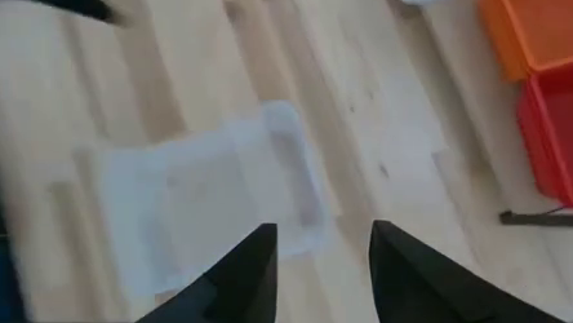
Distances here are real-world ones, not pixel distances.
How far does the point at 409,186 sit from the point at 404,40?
0.528ft

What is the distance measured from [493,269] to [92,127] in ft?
1.53

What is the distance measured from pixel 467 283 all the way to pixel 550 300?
1.413 feet

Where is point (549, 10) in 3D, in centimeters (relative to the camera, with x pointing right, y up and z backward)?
(24.6, 14.1, -39.0)

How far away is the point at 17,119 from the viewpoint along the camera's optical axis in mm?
500

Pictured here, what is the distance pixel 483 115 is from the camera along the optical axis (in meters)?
0.40

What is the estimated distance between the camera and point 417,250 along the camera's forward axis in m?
0.09

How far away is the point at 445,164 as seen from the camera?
17.37 inches

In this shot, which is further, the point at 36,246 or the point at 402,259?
the point at 36,246

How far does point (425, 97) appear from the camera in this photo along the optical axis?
45.3cm

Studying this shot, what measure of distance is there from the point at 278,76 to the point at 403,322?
0.41 metres

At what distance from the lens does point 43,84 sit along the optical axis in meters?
0.50

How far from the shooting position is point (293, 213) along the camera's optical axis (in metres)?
0.45

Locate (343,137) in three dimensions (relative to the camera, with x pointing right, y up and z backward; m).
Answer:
(0.063, 0.026, -0.456)

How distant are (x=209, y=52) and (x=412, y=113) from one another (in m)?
0.24

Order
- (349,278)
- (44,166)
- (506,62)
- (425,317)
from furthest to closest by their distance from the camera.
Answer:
(44,166) > (349,278) > (506,62) > (425,317)

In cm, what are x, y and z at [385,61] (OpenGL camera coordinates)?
(10.9, 11.0, -46.3)

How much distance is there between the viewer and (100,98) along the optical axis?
49.2cm

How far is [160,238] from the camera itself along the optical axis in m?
0.46

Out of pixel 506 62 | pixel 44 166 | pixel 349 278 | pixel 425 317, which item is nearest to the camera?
pixel 425 317

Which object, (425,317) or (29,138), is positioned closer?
(425,317)

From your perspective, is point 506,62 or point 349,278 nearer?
point 506,62

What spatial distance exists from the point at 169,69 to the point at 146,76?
0.03 meters
